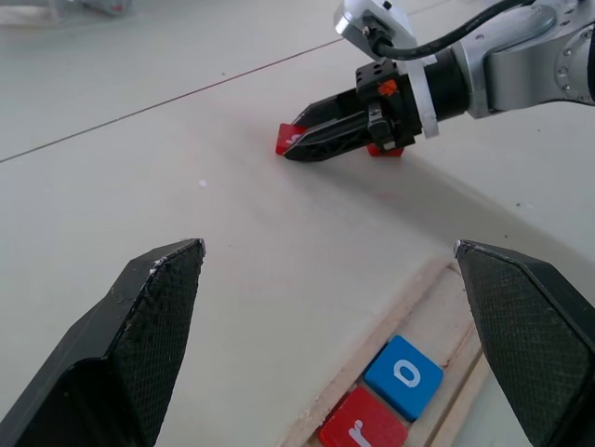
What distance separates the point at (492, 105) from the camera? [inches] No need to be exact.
It's roughly 10 inches from the lens.

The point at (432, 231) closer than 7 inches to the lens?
No.

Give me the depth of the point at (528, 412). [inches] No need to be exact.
Around 3 inches.

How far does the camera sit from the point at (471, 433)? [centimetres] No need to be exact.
That's 18 centimetres.

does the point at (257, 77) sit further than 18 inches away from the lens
No.

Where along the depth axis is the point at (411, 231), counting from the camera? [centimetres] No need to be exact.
26 centimetres or so.

